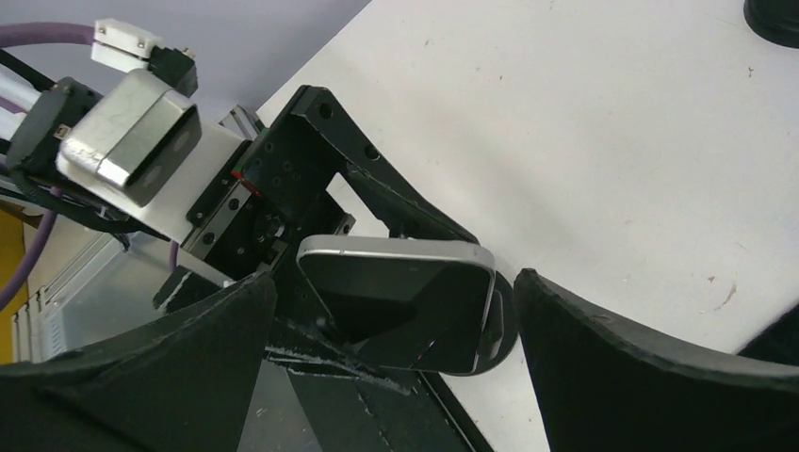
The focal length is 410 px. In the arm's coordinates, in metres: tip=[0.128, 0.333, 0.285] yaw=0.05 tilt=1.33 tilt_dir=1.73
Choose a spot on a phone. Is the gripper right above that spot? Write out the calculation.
Phone: at (403, 289)
Going straight down, the gripper lands at: (385, 274)
Offset right in the picture ≈ 0.006 m
Offset up in the picture ≈ -0.005 m
Picture right, in the arm's axes = (cos(yaw), sin(yaw)) = (cos(0.05), sin(0.05)) = (0.999, 0.050)
Picture up, in the arm's axes = (-sin(yaw), cos(yaw)) = (-0.050, 0.999)
Move = offset right × picture right + offset up × picture up = 0.006 × (0.999, 0.050) + (-0.005) × (-0.050, 0.999) = (0.006, -0.005) m
New position = tip + move = (0.128, 0.333) + (0.006, -0.005) = (0.134, 0.328) m
Length of the move = √(0.006² + (-0.005)²) = 0.008 m
Lined up (within 0.02 m)? 0.008 < 0.02, so yes
